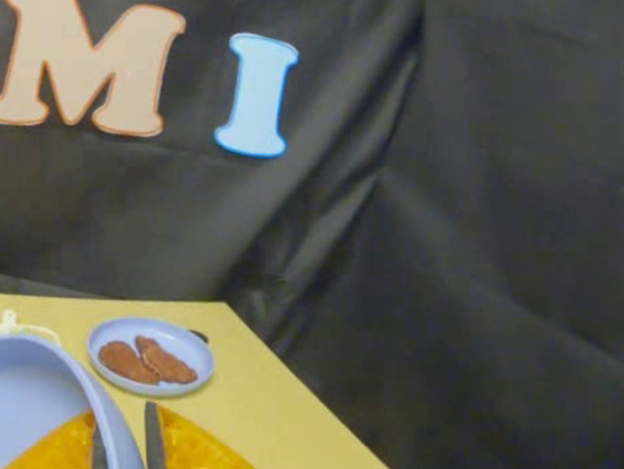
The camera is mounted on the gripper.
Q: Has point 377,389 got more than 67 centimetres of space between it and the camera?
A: yes
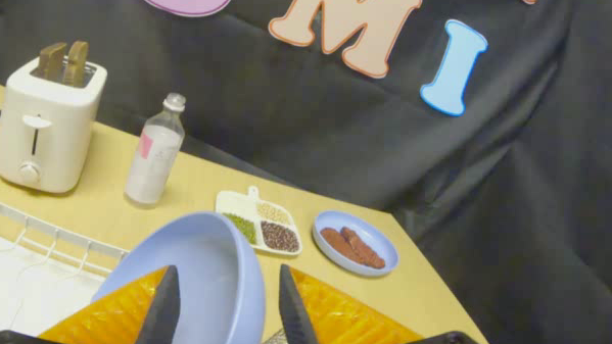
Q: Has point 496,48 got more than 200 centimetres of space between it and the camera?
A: no
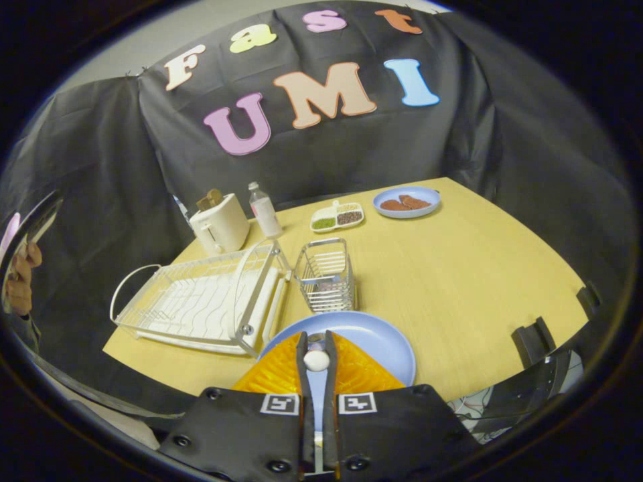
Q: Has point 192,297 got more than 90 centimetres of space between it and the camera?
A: no
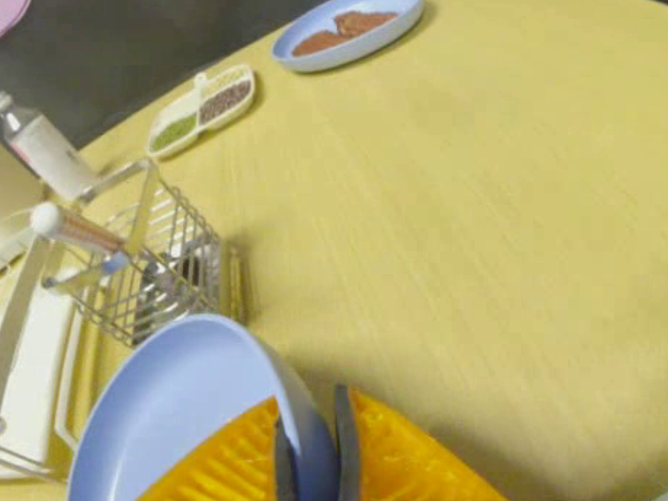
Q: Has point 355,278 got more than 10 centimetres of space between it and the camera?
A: yes
